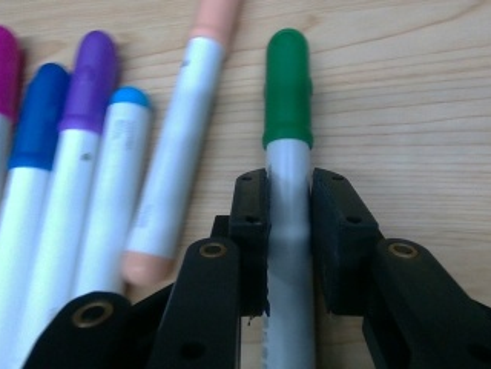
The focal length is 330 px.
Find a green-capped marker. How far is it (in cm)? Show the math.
Position in the image: (289, 85)
Edge pixels: (264, 88), (312, 88)
Size in the image = 312 − 264 = 48 px
Actual size ≈ 1.4 cm
Depth = focal length × actual size ÷ size in the image = 330 × 1.4 ÷ 48 = 9.6 cm
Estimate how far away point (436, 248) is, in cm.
10.4
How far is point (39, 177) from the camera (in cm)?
12.0
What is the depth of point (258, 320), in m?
0.102
